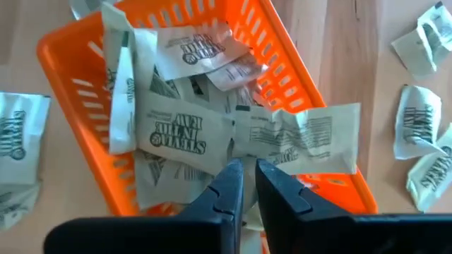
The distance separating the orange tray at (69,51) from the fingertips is 11.1 cm.
